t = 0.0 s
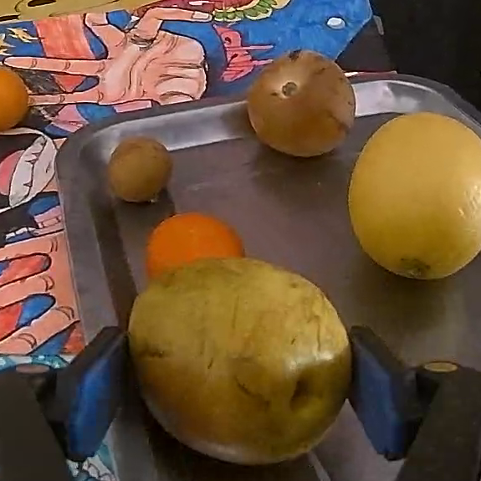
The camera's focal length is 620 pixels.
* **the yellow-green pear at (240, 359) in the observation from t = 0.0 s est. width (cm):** 4.7
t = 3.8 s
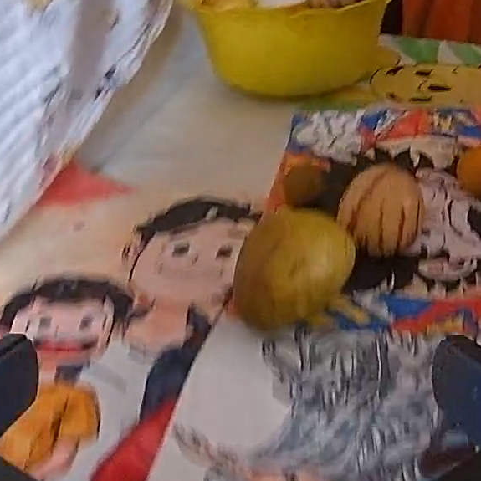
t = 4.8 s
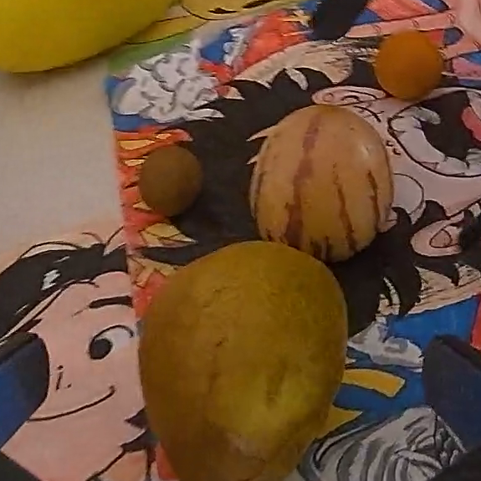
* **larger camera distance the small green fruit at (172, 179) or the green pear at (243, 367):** small green fruit
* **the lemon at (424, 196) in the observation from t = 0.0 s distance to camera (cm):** 19.4
